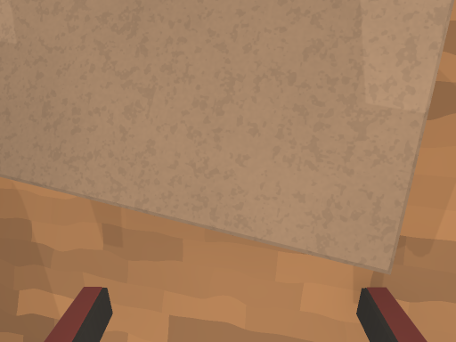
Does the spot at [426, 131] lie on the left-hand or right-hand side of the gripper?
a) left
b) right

b

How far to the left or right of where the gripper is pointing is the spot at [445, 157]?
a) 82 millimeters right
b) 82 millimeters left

a

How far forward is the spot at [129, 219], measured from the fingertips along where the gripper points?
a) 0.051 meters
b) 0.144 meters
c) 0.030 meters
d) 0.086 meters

c

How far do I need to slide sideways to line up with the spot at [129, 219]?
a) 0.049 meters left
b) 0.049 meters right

a

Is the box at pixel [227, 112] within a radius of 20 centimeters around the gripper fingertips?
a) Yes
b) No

a

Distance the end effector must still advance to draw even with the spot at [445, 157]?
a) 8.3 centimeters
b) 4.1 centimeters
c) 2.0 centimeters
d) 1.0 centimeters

c

